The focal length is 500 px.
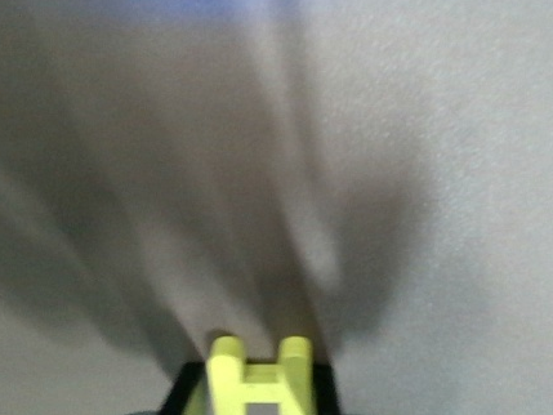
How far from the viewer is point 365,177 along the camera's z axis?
0.395 ft

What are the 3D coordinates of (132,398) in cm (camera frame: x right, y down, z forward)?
(-4.6, 6.1, 15.9)

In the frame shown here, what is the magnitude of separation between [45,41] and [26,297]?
0.072 metres

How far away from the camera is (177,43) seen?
0.107 metres

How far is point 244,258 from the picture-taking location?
0.132 meters

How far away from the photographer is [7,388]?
159mm

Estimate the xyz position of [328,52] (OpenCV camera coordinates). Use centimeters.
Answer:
(1.1, -3.3, 10.7)

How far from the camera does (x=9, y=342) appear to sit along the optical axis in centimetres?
14.9

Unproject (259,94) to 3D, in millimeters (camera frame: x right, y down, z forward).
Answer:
(-4, -25, 112)

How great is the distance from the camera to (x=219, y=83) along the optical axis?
0.111 metres

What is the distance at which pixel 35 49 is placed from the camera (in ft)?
0.357

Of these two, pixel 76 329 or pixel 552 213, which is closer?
pixel 552 213

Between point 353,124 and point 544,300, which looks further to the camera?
point 544,300

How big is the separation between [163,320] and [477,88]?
0.336 ft

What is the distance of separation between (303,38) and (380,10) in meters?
0.017

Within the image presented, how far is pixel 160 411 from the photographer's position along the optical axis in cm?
12.8

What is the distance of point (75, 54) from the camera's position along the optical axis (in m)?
0.109

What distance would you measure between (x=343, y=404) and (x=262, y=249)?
6.4cm

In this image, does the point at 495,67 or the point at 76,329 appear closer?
the point at 495,67

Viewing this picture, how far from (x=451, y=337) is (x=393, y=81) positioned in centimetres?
7.8
